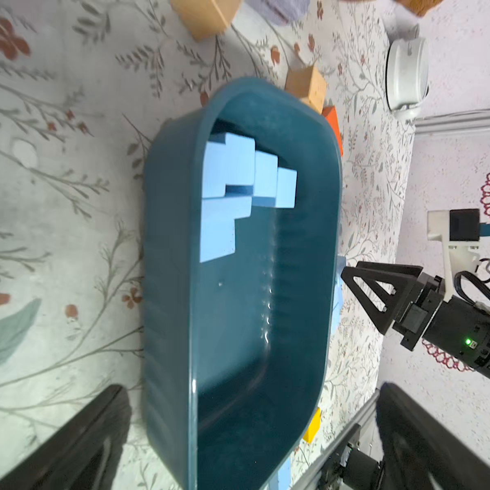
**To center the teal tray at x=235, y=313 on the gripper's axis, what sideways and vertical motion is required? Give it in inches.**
It's 0.8 inches to the left and 2.5 inches down.

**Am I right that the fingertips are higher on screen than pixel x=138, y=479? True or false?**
True.

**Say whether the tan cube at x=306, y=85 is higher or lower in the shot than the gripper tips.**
The tan cube at x=306, y=85 is higher in the shot.

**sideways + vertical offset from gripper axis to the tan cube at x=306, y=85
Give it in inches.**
The sideways and vertical offset from the gripper's axis to the tan cube at x=306, y=85 is 1.7 inches to the right and 3.7 inches up.

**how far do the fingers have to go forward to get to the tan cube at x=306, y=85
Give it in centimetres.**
22.1 centimetres.

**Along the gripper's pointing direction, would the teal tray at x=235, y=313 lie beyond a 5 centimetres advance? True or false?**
true

